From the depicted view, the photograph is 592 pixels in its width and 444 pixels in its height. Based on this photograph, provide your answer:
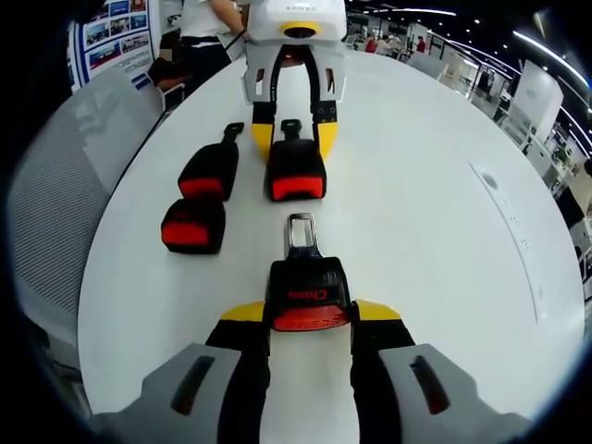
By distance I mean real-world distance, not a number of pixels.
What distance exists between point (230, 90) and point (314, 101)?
0.352 meters

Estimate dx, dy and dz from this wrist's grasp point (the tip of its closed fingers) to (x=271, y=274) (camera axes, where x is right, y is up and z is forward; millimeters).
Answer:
(-24, 25, 0)

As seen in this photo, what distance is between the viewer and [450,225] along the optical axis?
17.5 centimetres

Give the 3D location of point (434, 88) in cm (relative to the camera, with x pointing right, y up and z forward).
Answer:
(53.7, 52.9, 52.4)

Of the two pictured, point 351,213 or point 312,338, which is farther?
point 351,213

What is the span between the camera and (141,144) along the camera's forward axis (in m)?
0.256

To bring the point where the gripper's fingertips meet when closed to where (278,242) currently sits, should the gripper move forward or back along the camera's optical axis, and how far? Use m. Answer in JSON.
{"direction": "forward", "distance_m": 0.034}

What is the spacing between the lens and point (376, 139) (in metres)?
0.257

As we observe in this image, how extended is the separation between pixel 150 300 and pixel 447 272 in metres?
0.270

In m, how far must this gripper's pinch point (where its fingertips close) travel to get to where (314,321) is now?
0.021

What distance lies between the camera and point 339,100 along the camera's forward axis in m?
0.171

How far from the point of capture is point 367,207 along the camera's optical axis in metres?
0.184

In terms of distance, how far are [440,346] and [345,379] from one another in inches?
3.36

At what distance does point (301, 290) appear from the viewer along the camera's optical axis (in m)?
0.111

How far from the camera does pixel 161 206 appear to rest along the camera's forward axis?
0.177 meters

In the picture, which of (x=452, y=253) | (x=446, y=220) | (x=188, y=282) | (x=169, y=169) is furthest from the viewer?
(x=169, y=169)

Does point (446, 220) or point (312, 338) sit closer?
point (312, 338)

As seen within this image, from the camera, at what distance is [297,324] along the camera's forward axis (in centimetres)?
10.4

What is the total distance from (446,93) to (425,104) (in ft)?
1.150

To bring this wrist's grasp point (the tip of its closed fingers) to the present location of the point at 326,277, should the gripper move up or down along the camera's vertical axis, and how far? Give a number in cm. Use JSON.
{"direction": "up", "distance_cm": 2.5}

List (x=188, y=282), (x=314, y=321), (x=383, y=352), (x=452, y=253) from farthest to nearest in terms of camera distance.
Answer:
(x=452, y=253)
(x=188, y=282)
(x=314, y=321)
(x=383, y=352)

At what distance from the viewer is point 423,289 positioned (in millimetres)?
135

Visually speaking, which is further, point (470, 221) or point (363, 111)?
point (363, 111)

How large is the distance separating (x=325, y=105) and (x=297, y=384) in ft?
0.782

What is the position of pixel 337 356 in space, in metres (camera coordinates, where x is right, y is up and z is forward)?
(0.024, -0.095, 0.109)

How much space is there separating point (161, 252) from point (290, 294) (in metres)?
0.131

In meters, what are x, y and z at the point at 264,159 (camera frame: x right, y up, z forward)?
(-0.044, 0.068, 0.218)
